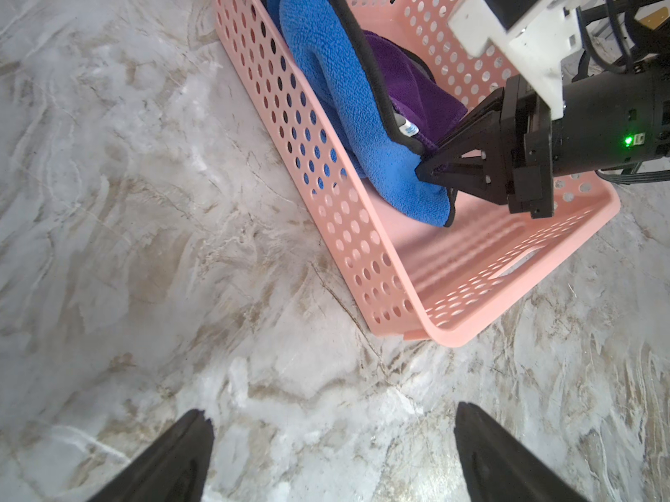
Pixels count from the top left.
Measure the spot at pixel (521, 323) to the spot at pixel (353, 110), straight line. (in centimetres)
Straight line: 25.0 cm.
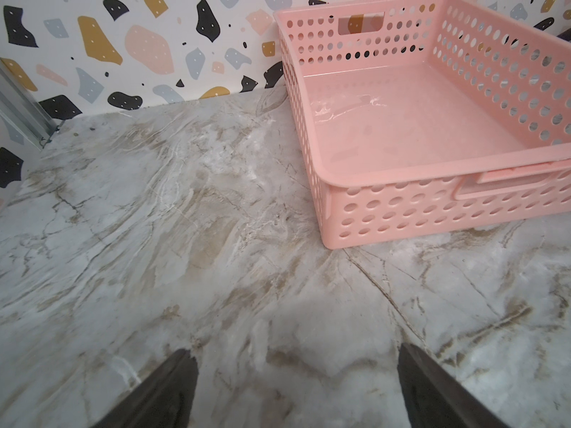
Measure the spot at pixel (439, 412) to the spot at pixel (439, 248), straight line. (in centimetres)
Straight line: 14.9 cm.
